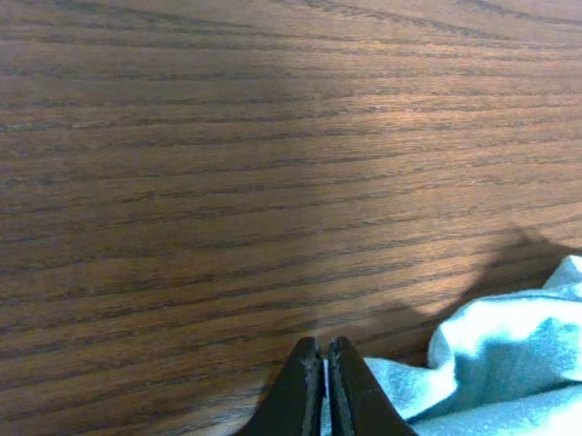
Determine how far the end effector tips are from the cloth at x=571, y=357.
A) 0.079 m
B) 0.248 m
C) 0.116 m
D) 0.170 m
A)
